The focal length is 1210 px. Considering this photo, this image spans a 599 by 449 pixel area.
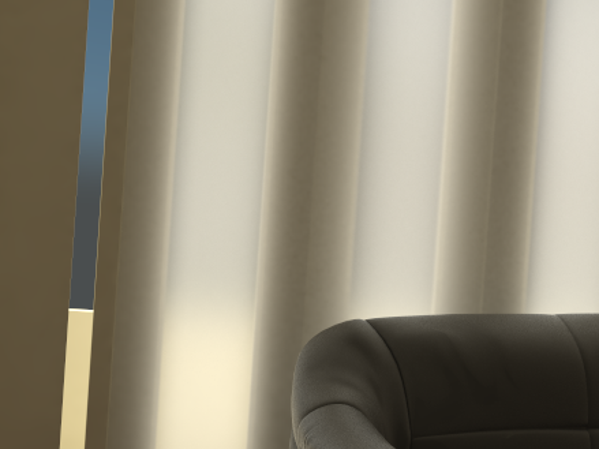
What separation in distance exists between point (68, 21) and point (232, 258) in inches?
32.2

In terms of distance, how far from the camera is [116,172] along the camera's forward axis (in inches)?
137

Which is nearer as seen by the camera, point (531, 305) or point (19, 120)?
point (19, 120)

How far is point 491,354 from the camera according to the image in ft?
10.8

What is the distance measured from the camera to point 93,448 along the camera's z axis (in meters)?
3.48

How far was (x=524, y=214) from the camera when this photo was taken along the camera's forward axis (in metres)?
3.69

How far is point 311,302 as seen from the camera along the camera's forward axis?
3.57 meters

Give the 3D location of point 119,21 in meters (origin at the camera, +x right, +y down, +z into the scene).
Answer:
(-0.51, -0.58, 3.48)

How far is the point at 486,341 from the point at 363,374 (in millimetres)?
358

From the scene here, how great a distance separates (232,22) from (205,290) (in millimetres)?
779

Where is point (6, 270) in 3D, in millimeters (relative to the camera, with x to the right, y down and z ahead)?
(-824, 131, 3433)

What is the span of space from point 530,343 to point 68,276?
1311 millimetres

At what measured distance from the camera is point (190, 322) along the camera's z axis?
3.51 meters

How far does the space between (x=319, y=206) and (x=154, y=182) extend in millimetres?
487

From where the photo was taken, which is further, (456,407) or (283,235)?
(283,235)

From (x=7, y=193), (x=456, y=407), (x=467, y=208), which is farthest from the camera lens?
(x=467, y=208)

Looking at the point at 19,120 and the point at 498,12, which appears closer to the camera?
the point at 19,120

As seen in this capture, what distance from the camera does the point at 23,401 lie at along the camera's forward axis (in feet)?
11.3

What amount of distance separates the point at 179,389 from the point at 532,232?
1.17 metres

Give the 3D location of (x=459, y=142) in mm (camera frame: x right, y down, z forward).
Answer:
(483, -247, 3646)

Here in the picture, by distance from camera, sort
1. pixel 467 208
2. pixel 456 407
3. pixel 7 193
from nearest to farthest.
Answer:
pixel 456 407 → pixel 7 193 → pixel 467 208

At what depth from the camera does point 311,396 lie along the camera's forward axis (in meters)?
3.14

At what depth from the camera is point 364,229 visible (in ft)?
11.8
